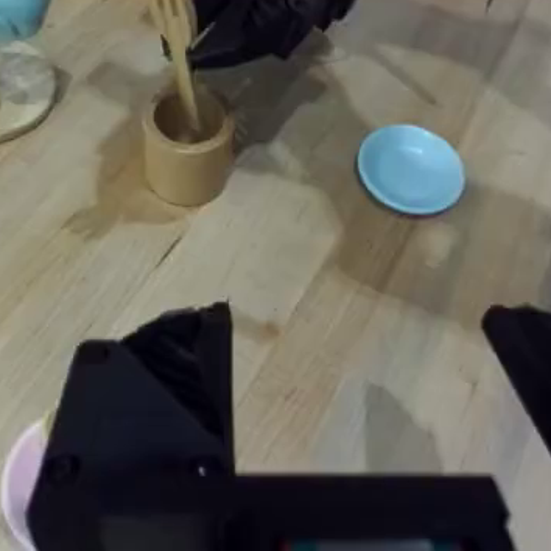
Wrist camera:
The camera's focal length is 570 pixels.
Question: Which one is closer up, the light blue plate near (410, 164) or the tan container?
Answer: tan container

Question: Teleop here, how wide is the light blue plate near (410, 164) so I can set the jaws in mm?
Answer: 79

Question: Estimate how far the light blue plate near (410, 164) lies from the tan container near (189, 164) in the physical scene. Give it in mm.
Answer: 175

